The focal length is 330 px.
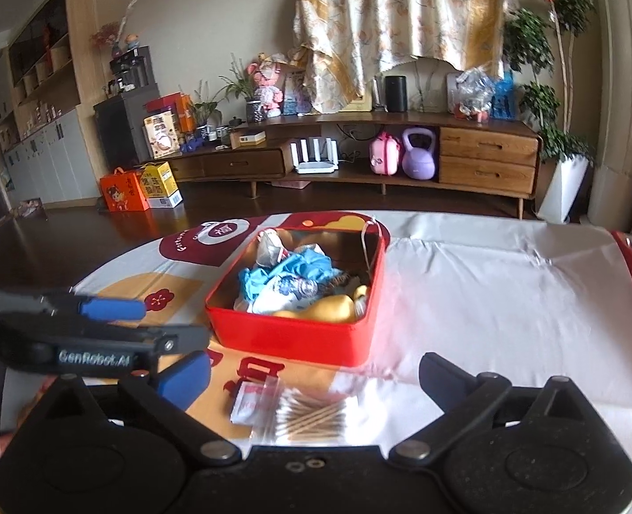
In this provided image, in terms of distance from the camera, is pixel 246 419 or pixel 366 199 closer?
pixel 246 419

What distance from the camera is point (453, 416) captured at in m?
0.066

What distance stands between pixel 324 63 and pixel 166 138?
46.91 inches

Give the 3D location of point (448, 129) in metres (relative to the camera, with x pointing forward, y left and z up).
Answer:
(1.369, -0.613, 0.602)

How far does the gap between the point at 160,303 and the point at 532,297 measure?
0.530 metres

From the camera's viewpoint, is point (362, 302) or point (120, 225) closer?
point (362, 302)

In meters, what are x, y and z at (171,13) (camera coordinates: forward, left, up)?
(1.705, 1.017, 1.756)

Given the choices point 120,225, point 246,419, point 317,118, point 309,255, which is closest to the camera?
point 246,419

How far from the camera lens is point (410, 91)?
64.23 inches

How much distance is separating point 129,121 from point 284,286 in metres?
2.246

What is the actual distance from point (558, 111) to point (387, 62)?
0.922 m

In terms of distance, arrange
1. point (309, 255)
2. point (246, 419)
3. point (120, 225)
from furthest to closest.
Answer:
1. point (120, 225)
2. point (309, 255)
3. point (246, 419)

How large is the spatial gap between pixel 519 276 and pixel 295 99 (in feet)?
5.833

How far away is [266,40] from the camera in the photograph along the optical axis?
1685 mm

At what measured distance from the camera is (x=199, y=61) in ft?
6.190

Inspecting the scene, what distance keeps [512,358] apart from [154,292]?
1.662 ft

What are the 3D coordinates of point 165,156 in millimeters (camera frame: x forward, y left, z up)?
(2040, 1034, 710)

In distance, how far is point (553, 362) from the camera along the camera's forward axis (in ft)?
0.921

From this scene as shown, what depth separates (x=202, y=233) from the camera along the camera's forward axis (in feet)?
2.054

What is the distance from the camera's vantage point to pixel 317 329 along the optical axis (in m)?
0.303

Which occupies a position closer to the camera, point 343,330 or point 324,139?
point 343,330

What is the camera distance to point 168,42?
185.2 centimetres

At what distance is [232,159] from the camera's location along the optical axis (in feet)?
6.098
